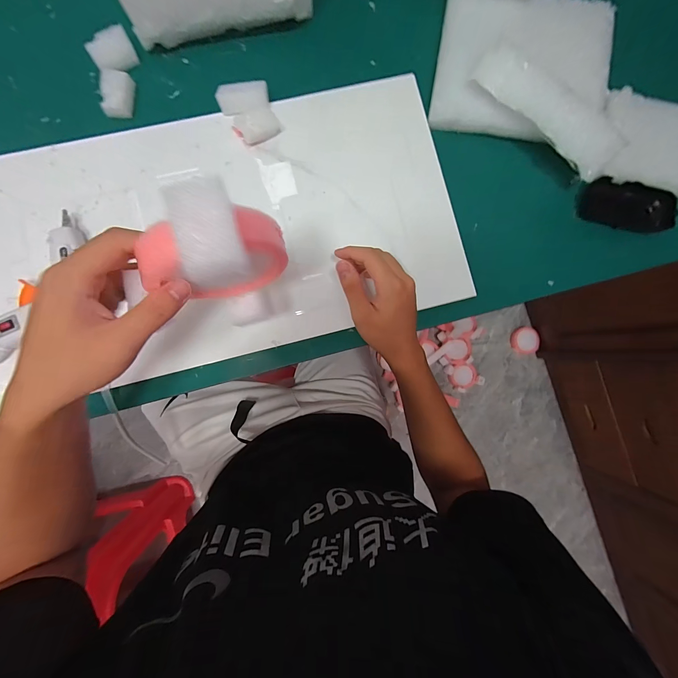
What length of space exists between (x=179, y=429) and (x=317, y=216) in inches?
16.25

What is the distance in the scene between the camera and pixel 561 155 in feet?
1.25

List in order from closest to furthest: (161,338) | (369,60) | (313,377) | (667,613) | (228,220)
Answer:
(228,220), (161,338), (369,60), (313,377), (667,613)

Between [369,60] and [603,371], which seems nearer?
[369,60]

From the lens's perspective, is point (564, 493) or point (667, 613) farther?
point (564, 493)

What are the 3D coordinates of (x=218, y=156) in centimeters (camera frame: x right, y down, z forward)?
(-14.6, -22.2, 37.3)

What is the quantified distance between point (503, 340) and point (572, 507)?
671 mm

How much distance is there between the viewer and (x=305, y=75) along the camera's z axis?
409 mm

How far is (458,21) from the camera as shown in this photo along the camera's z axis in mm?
365

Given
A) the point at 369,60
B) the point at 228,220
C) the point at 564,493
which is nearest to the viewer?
the point at 228,220

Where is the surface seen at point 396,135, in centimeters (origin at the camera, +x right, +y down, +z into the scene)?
(7.2, -25.5, 38.4)

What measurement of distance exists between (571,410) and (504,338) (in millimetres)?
341

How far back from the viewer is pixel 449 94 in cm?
38.5

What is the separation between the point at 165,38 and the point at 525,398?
1380 millimetres

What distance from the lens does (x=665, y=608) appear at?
900mm

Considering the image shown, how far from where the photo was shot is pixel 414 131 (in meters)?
0.39

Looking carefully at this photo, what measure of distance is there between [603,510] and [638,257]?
1.10 meters

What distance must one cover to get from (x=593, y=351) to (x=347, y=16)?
1117mm

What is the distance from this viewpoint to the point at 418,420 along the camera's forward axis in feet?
1.24

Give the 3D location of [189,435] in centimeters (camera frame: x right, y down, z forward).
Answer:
(-25.1, 16.2, 51.5)

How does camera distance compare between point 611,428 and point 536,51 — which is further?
point 611,428

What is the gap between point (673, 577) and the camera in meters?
0.86

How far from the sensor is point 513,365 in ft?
3.95
